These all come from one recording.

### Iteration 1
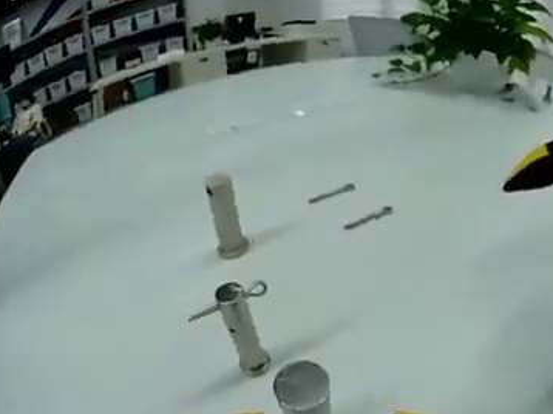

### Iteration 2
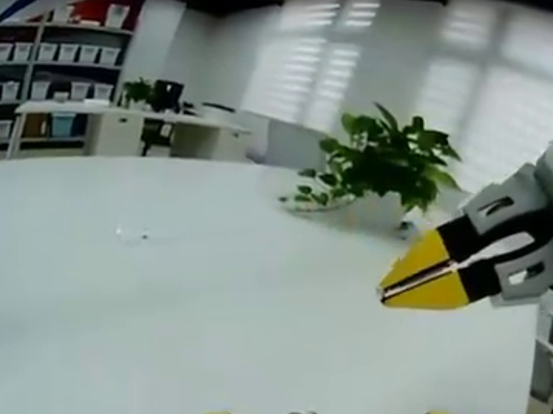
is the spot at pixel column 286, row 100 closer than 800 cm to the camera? Yes
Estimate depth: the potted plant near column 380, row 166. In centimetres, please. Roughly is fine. About 87 cm
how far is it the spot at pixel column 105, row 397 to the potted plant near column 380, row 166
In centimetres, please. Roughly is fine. About 83 cm
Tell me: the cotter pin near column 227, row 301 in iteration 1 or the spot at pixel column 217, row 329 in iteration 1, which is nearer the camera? The cotter pin near column 227, row 301 in iteration 1
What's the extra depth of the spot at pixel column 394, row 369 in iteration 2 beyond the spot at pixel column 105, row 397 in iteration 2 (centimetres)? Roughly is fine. About 13 cm
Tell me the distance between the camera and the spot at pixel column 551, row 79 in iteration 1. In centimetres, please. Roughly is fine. About 159 cm
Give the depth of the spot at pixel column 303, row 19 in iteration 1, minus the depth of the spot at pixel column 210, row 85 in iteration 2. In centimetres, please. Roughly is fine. -81 cm
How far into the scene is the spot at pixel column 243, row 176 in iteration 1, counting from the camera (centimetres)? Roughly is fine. About 38 cm
